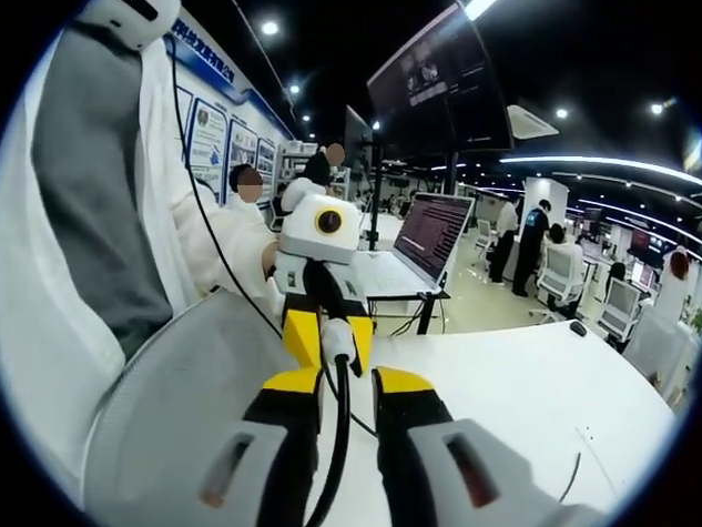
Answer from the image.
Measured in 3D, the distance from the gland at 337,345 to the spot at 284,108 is 487.6 centimetres.
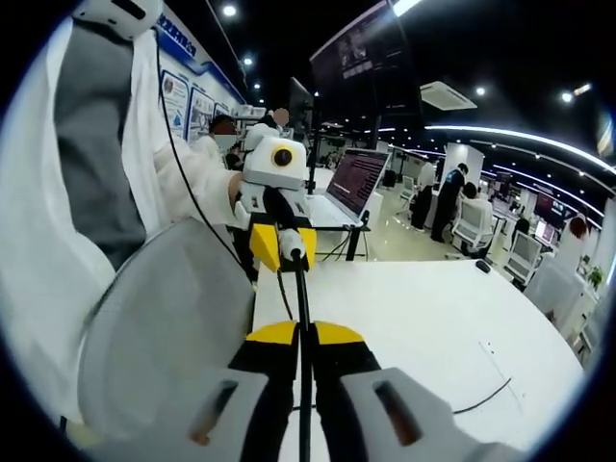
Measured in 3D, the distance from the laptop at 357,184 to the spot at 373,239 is 245.3 centimetres.
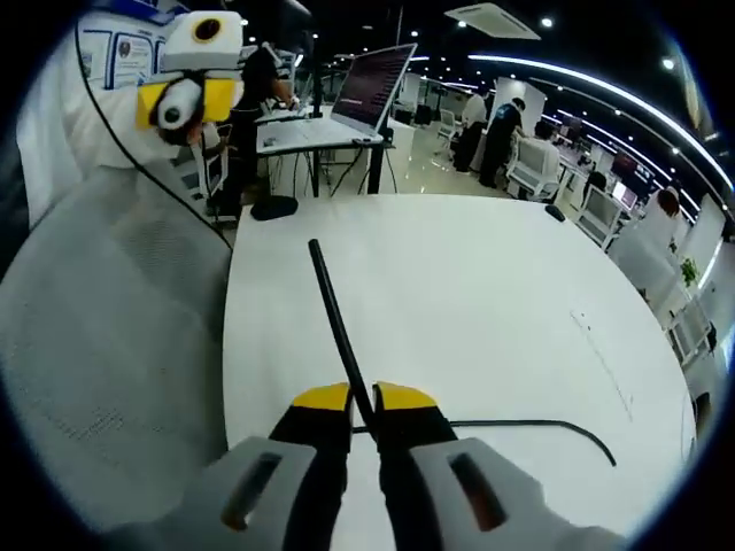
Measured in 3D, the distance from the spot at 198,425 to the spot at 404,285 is 32.9 centimetres.
